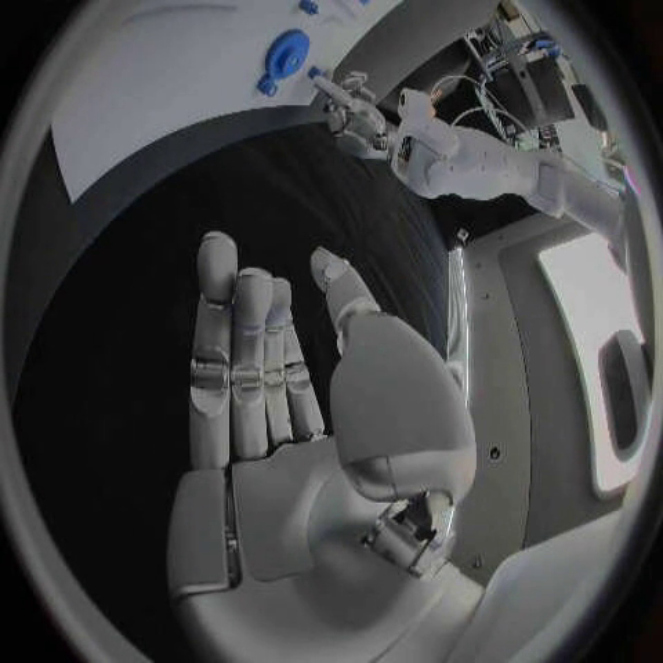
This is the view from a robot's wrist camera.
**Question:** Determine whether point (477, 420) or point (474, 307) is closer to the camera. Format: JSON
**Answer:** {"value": "point (477, 420)"}

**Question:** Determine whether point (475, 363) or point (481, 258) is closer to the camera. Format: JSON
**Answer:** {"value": "point (475, 363)"}

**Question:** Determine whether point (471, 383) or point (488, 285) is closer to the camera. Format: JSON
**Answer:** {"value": "point (471, 383)"}

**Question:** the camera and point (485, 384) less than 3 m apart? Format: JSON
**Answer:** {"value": true}

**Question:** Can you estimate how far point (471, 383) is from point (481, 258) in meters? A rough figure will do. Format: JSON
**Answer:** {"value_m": 1.6}

